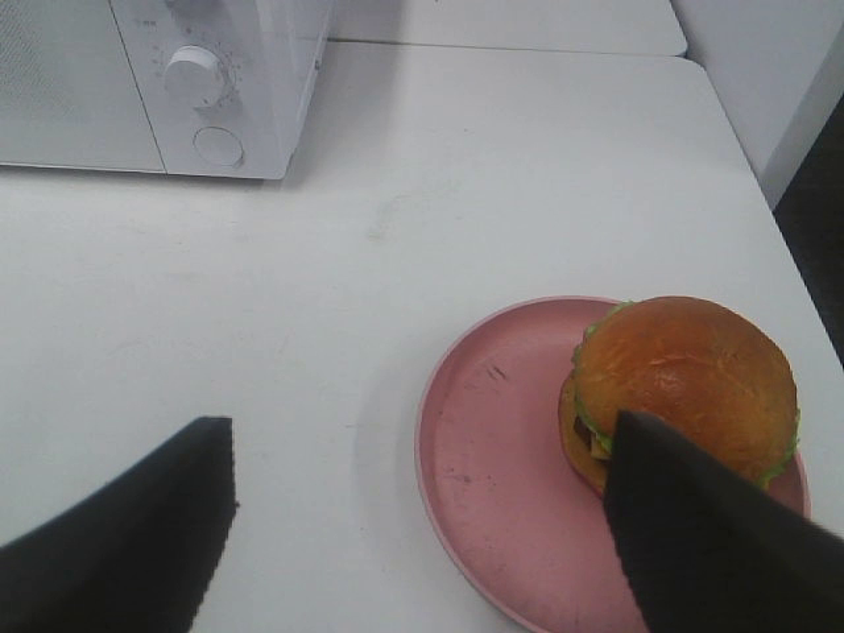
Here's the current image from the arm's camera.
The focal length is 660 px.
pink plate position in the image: (495,462)
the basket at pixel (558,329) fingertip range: Not in this picture.
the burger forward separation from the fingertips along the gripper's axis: 5.9 inches.
